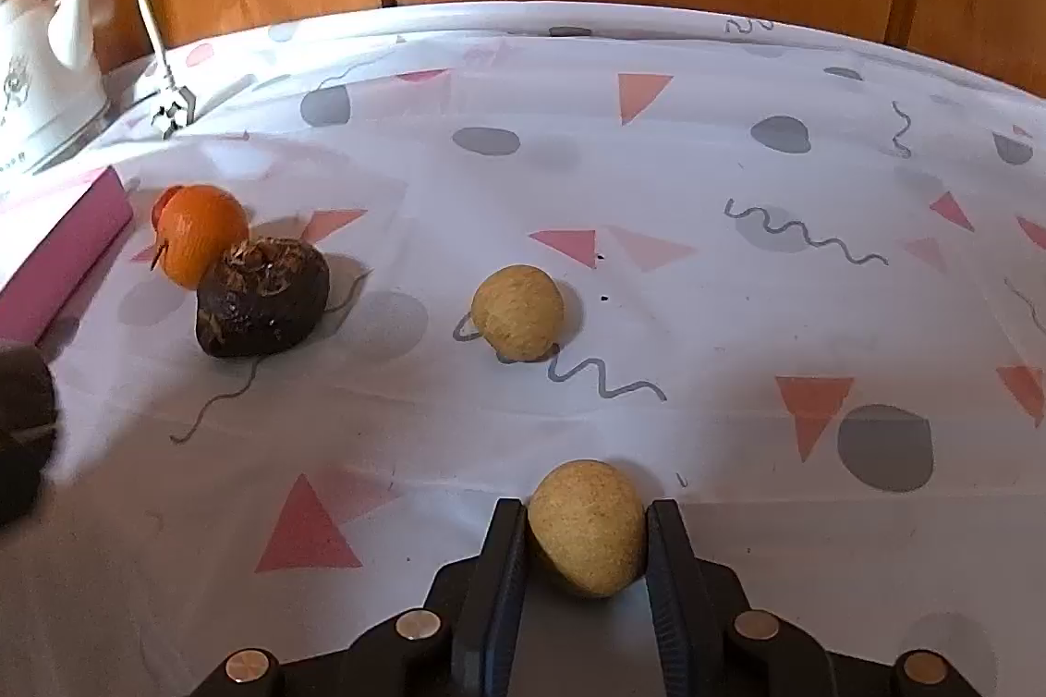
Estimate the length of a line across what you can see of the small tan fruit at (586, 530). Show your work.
Real size ≈ 2.9 cm
Endpoints: (586, 459), (586, 596)
Size in the image = 596 - 459 = 137 px
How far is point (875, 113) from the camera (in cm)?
24.1
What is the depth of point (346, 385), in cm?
15.5
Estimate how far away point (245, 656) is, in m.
0.066
